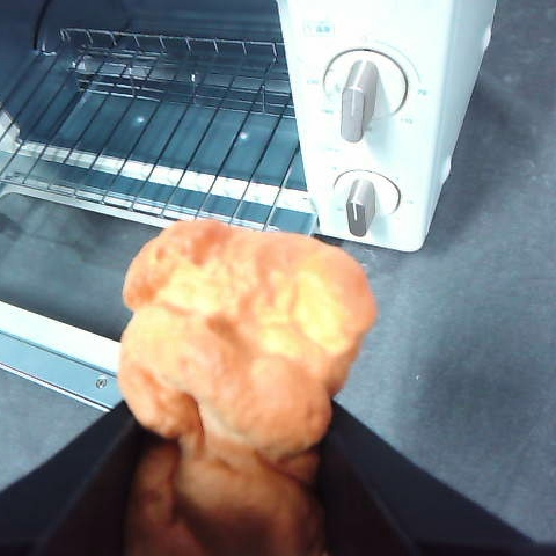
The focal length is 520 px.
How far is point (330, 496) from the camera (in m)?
0.099
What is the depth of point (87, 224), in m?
0.448
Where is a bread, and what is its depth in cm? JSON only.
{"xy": [251, 321], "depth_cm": 9.8}
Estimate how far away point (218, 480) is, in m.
0.093
